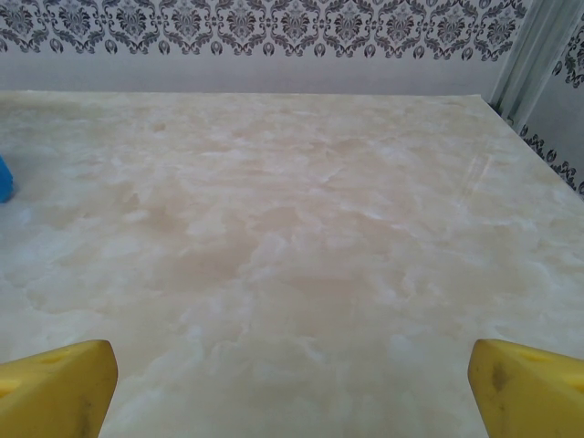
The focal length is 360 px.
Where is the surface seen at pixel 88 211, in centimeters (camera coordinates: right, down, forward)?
(-15.1, -0.9, 26.5)

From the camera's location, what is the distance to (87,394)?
8.1 centimetres

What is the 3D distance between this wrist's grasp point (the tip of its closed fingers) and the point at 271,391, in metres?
0.10

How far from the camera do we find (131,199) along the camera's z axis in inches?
10.87

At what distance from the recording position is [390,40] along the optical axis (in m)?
0.42

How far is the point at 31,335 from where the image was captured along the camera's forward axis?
19.2 cm

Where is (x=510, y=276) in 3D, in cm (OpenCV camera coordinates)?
(14.4, 3.5, 23.5)

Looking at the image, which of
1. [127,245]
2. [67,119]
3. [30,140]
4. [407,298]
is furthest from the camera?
[67,119]

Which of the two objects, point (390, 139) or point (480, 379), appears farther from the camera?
point (390, 139)

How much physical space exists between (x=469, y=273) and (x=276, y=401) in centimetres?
14.9

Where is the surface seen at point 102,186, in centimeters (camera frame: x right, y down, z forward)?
(-15.2, -2.9, 28.6)

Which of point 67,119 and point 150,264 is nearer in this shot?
point 150,264

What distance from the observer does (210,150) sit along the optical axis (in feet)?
1.08

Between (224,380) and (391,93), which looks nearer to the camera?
(224,380)

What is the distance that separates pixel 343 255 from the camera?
0.796 ft

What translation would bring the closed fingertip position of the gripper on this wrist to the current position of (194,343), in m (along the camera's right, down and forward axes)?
(-0.053, 0.030, 0.100)

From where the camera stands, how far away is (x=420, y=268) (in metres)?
0.24

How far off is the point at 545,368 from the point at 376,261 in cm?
16.6

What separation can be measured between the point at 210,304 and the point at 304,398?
0.07m

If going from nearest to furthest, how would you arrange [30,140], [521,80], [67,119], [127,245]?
[127,245], [30,140], [67,119], [521,80]

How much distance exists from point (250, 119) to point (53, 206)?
0.20 m

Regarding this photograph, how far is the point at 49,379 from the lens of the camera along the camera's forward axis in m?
0.07

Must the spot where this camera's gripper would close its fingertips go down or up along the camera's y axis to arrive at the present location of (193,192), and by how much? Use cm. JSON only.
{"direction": "up", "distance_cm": 5.9}

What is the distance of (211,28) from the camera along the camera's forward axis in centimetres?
39.7

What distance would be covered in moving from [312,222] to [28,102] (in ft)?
1.15

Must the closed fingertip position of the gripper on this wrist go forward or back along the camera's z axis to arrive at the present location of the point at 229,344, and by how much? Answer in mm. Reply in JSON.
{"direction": "forward", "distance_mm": 100}

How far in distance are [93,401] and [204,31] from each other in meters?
0.41
